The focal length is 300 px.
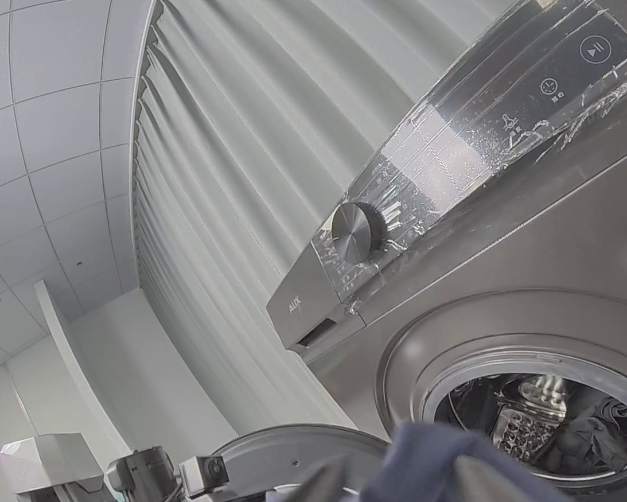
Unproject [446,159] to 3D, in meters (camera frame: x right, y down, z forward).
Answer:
(0.095, -0.072, 0.206)

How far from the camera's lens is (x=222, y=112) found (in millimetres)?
1359

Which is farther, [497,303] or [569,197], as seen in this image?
[497,303]

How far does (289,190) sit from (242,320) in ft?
3.307

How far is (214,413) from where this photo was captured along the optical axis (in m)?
3.089

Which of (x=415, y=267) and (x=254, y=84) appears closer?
(x=415, y=267)

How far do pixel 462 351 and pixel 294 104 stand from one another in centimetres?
100.7

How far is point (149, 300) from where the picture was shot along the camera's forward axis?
3726mm

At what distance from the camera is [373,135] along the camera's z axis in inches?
33.18

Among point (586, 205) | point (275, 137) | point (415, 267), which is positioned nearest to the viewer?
point (586, 205)

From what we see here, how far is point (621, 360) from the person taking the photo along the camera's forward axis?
142 millimetres

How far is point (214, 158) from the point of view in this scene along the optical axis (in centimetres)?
151.2

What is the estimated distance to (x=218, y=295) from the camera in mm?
1982

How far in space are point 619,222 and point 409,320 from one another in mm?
208

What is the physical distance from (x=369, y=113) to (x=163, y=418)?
353.8 cm

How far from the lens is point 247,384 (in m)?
2.224

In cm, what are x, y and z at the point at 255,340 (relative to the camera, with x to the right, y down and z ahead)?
(-37.2, 53.7, 181.8)

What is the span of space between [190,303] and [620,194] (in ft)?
9.065

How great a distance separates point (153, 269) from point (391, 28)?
317.4 cm

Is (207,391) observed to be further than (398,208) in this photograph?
Yes

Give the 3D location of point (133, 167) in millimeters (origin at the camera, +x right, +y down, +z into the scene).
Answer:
(-1634, -776, 2597)

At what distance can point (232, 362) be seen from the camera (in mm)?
2288

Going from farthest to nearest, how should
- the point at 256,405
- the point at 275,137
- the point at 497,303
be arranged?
the point at 256,405 > the point at 275,137 > the point at 497,303
